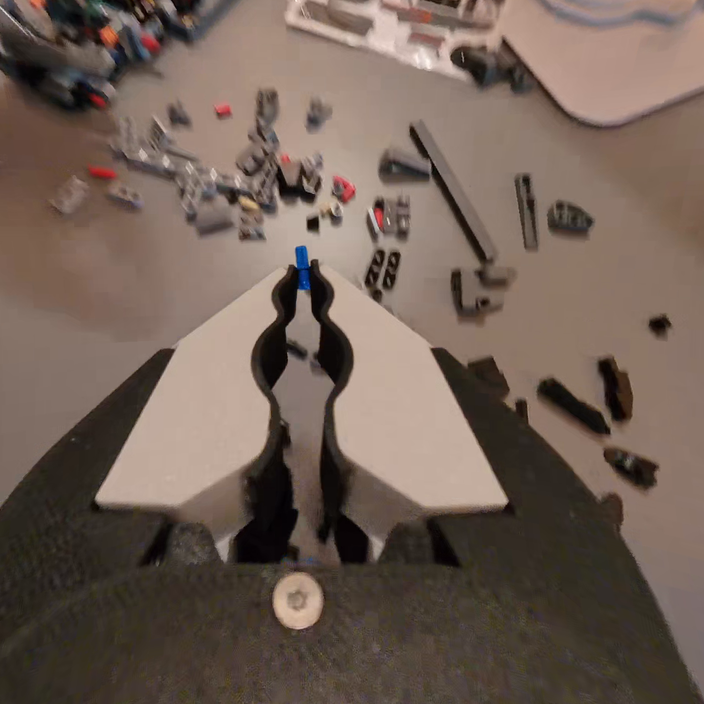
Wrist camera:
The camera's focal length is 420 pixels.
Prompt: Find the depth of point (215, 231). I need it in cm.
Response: 24.1 cm

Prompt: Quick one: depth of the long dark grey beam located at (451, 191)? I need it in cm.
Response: 25.5 cm

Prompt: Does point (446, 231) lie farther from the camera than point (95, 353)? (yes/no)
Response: yes

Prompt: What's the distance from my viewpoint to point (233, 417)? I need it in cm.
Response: 7.7 cm

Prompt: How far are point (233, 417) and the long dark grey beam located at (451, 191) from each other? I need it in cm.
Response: 22.4 cm

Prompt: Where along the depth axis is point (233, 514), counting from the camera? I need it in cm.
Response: 7.2 cm

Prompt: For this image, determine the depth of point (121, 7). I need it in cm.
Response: 24.4 cm

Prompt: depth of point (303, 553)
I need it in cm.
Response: 20.7 cm

